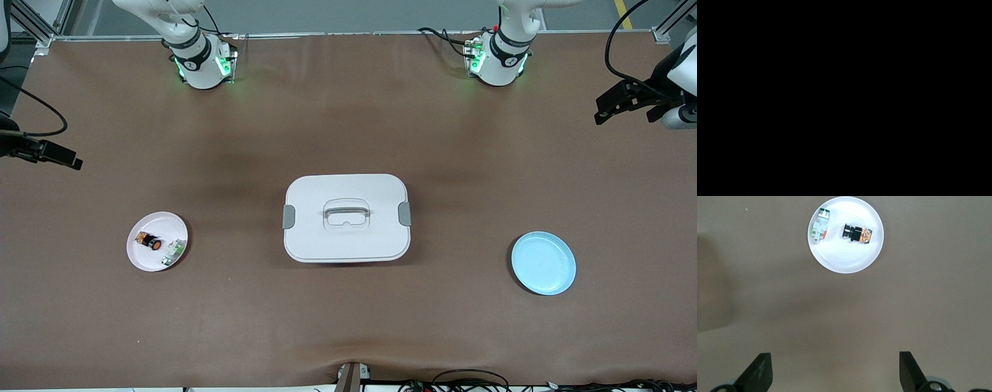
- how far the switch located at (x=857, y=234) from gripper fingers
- about 0.387 m
